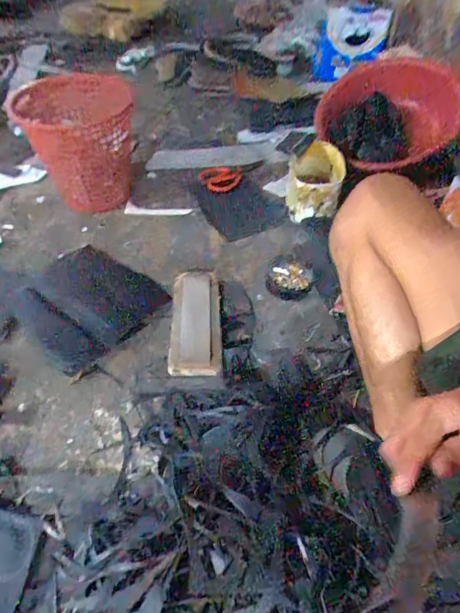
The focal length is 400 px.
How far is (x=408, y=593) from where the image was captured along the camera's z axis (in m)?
0.403

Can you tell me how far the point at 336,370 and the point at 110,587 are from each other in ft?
1.468

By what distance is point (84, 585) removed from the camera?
1.555 feet

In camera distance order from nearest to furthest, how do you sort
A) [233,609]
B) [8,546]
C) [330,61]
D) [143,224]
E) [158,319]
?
[233,609], [8,546], [158,319], [143,224], [330,61]

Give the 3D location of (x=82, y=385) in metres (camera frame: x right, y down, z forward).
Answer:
(-0.249, 0.134, 0.679)

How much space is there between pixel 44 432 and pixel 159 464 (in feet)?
0.637

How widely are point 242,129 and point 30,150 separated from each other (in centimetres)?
57.5

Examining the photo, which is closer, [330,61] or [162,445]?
[162,445]

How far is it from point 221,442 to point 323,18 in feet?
5.379

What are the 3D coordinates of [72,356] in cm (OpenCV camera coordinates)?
(-28.1, 9.0, 71.8)

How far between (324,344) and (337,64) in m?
1.232

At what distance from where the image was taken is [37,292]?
0.813 metres

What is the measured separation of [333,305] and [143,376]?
38.3cm

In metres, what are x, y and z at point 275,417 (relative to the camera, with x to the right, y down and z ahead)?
(0.071, 0.173, 0.627)

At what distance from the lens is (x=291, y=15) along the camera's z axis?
1.323 metres

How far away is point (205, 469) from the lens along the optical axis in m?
0.566

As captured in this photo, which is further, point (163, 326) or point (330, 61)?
point (330, 61)

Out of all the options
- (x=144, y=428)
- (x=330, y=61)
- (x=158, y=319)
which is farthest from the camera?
(x=330, y=61)

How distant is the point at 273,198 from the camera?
983 millimetres

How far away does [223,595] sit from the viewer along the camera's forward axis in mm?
439

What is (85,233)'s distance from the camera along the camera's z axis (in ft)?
3.287

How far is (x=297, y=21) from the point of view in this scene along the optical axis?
1.375 meters
